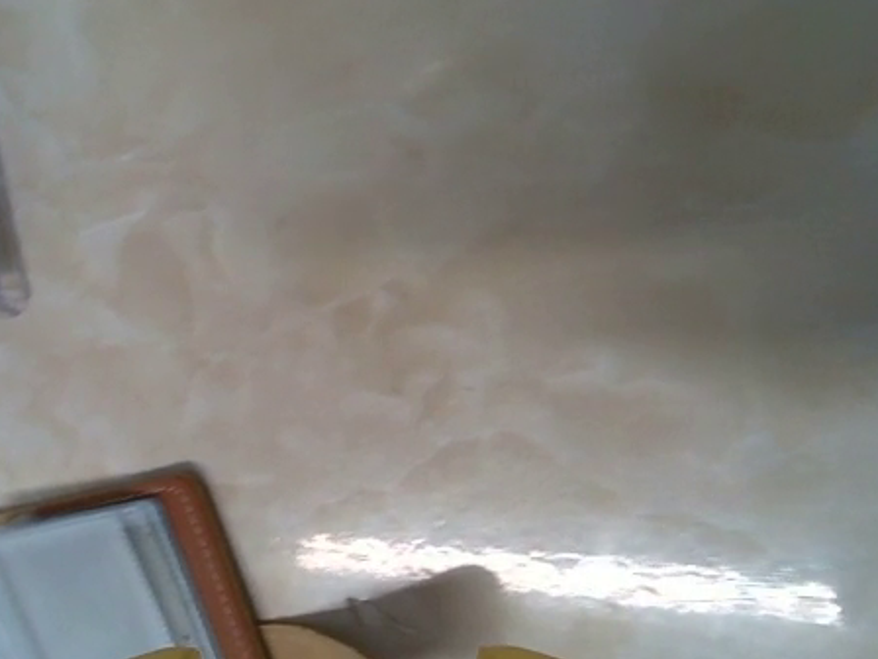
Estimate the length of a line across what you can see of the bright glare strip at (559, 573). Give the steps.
Actual span ≈ 10.3 cm
Edges: (300, 544), (837, 605)
Apparent span = √((837 − 300)² + (605 − 544)²) = 540 px
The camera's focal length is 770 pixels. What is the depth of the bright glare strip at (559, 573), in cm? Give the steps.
Distance from the camera = focal length × actual span ÷ apparent span = 770 × 10.3 ÷ 540 = 14.7 cm
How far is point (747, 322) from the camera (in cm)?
12.2
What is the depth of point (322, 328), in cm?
15.7
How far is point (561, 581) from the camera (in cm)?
14.9
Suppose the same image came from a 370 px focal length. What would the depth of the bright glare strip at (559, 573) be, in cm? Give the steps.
Distance from the camera = focal length × actual span ÷ apparent span = 370 × 10.3 ÷ 540 = 7.1 cm
